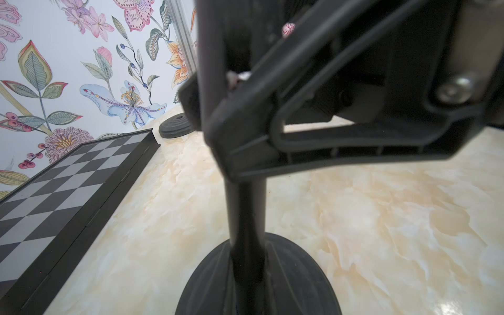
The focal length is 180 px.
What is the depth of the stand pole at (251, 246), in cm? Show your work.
True span ≈ 1.4 cm
Edge pixels: (231, 247), (264, 246)
Apparent span = sqrt((264 - 231)^2 + (247 - 246)^2) = 33 px
Depth = focal length * true span / apparent span = 180 * 1.4 / 33 = 7.6 cm
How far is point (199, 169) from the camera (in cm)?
28.5
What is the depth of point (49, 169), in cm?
28.9
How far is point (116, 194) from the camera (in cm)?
24.8
